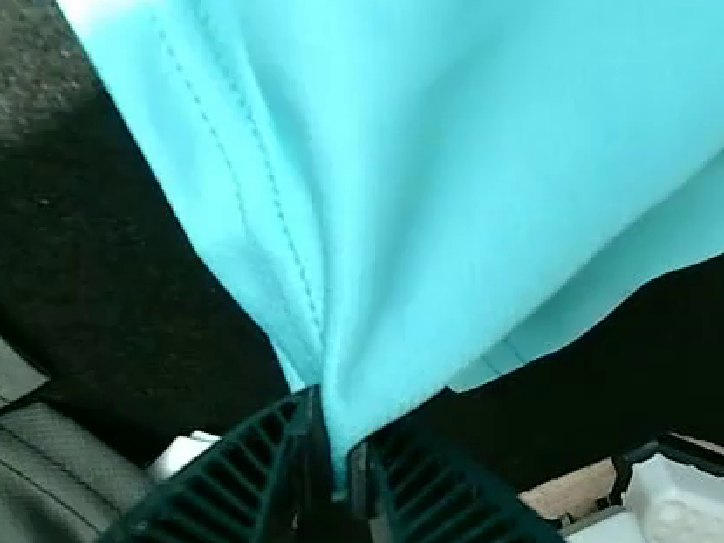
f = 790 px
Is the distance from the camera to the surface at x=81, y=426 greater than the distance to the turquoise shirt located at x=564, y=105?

Yes

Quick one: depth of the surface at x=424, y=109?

13.1cm

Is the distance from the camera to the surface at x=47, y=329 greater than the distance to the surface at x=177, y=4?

Yes

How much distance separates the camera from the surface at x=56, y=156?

16.7cm

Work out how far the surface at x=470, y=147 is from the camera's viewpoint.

13.4cm

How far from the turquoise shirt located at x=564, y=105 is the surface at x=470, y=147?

1.8cm

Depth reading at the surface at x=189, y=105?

14.3cm

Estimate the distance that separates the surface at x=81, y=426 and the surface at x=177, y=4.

11.8cm

